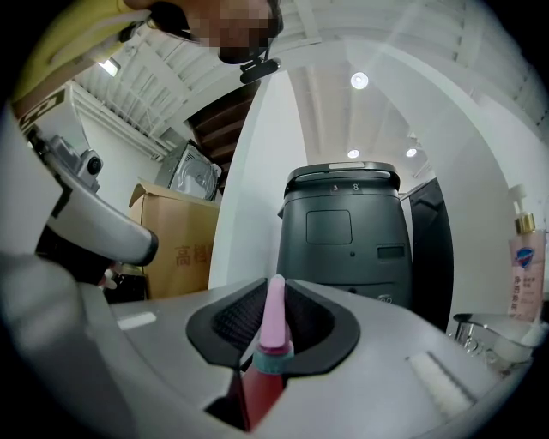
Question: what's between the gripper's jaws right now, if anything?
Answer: A slim pink object with a teal band is between the dark jaws.

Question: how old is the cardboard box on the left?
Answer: Can't tell the box's age from the photo.

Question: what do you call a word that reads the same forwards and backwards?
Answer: A palindrome

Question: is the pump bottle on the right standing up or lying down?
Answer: Standing upright

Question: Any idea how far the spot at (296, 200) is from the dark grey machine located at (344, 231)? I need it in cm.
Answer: 22.0cm.

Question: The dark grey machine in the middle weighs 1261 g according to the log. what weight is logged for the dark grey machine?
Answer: 1261 g

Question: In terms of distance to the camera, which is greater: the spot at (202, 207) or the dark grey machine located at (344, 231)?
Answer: The spot at (202, 207).

